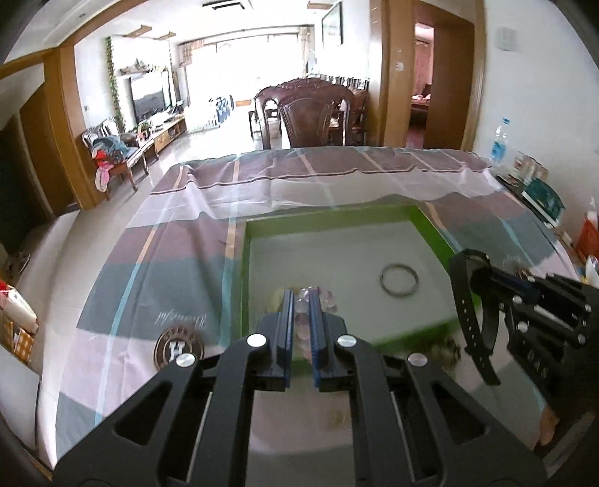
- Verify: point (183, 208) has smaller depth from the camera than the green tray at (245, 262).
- nope
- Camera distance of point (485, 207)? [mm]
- about 451 millimetres
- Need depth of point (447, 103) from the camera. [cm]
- about 223.1 centimetres
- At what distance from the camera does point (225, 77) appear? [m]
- about 4.287 metres
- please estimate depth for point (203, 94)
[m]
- about 4.396 metres
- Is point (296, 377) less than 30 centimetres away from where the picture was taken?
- yep
